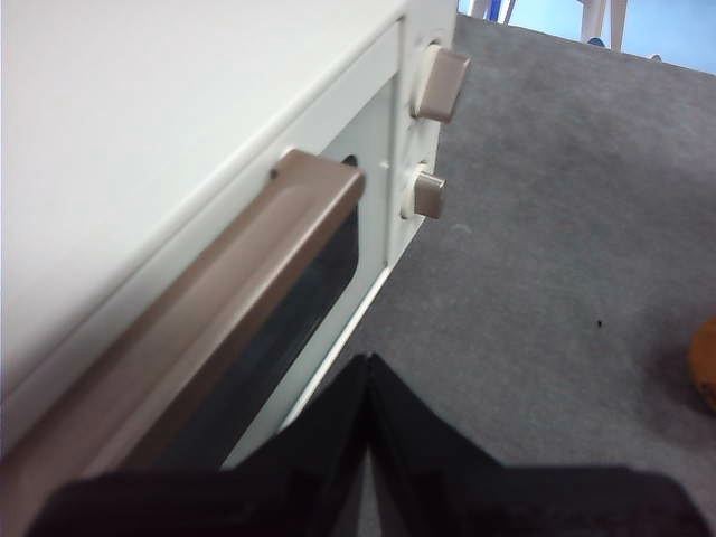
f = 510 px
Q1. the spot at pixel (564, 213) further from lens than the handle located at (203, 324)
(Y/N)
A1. Y

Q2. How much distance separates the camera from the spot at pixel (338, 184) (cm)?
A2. 15.7 centimeters

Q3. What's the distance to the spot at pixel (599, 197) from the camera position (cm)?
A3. 42.3 centimeters

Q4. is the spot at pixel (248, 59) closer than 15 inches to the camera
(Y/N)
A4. Y

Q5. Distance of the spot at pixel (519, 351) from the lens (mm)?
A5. 334 millimeters

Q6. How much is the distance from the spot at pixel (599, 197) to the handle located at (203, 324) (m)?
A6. 0.385 meters

